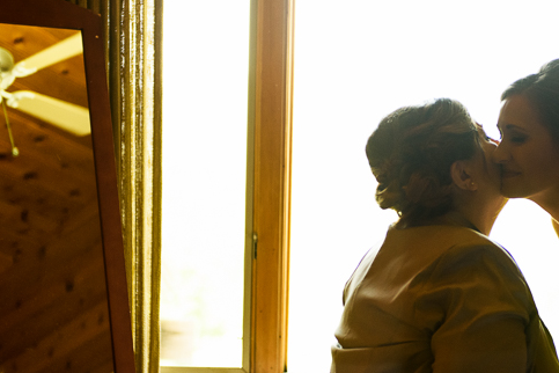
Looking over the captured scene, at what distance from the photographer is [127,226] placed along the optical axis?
2.08m

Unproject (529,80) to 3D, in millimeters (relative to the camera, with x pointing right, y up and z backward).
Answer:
(497, 211, -1305)

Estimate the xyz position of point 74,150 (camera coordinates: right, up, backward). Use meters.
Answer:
(-0.55, 0.10, -1.91)

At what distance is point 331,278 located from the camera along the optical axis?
7.70 ft

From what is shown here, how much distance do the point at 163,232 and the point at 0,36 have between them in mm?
795

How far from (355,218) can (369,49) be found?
584mm

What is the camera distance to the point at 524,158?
1.30m

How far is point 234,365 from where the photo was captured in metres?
2.33

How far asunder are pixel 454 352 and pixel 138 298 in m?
1.33

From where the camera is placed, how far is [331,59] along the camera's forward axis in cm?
232

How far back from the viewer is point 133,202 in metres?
2.08

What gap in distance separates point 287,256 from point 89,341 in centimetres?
72

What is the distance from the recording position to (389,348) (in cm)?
101

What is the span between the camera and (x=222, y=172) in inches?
91.5

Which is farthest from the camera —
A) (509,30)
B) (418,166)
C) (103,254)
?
(509,30)

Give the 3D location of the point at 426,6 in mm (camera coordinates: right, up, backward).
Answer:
(505, 617, -2294)

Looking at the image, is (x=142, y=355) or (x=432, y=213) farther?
(x=142, y=355)

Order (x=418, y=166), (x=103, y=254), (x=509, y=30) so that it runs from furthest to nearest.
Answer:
(x=509, y=30) > (x=103, y=254) > (x=418, y=166)

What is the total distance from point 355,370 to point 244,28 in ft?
5.06

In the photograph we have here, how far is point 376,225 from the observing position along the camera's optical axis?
91.8 inches

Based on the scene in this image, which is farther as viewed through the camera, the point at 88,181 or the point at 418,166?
the point at 88,181

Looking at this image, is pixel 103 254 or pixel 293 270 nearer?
pixel 103 254

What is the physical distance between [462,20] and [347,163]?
0.63 m
